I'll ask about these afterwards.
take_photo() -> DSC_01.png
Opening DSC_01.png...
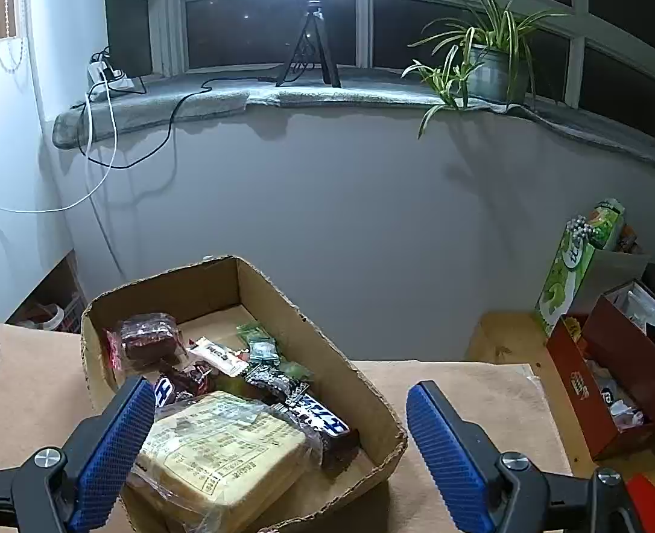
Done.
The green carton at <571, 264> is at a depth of 66 centimeters.
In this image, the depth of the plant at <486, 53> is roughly 49 centimeters.
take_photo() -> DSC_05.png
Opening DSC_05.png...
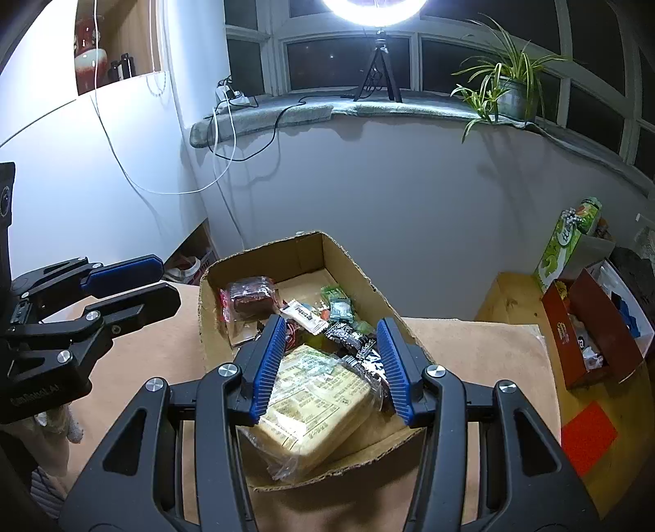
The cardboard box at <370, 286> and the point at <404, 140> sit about 41 centimeters from each other.
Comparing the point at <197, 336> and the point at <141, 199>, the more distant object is the point at <141, 199>.
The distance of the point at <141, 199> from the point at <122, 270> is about 55 centimeters.
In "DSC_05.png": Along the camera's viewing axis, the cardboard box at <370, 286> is 25 centimeters out.
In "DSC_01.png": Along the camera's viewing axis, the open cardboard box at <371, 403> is 24 centimeters out.
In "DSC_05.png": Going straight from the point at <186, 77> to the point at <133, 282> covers 76 centimeters.
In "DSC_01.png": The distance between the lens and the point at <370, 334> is 84 centimeters.
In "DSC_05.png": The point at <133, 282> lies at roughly 12 centimeters from the camera.
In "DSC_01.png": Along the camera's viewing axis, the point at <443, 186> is 65 centimeters out.
